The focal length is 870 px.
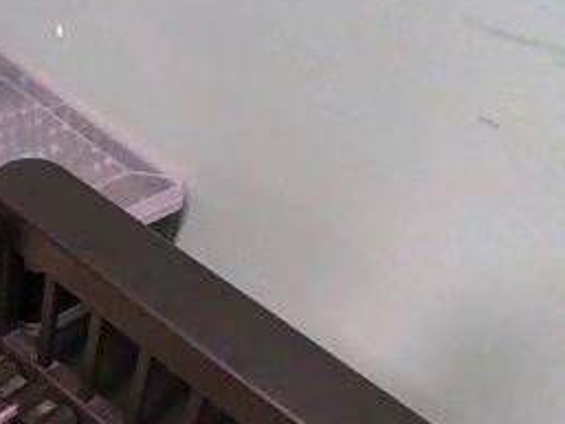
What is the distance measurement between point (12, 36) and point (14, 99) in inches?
2.10

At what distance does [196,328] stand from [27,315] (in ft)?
0.332

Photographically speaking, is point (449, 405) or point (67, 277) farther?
point (449, 405)

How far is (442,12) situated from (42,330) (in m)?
0.173

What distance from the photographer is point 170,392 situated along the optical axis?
304 millimetres

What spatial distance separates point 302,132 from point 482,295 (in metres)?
0.092

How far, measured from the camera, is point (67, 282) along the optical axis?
288 mm

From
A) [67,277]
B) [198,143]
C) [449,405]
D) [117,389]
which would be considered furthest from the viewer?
[198,143]

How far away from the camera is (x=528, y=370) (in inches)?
12.49

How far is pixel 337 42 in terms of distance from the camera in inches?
12.78

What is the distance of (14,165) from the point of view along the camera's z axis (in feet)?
1.010

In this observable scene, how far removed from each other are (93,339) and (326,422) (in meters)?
0.093

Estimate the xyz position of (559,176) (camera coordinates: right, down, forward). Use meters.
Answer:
(0.084, -0.009, 0.288)

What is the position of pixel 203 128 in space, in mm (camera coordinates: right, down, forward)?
(-35, -35, 382)

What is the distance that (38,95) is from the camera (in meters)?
0.421

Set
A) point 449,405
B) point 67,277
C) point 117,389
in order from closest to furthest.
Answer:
point 67,277, point 117,389, point 449,405

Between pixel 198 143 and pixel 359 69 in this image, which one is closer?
pixel 359 69

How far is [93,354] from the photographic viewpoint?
299 millimetres

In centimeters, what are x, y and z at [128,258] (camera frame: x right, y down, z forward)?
(-5.1, 1.5, 28.4)

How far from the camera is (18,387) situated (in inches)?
12.54

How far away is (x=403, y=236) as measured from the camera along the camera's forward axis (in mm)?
334

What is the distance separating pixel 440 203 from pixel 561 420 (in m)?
0.087

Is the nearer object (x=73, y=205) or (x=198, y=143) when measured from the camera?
(x=73, y=205)
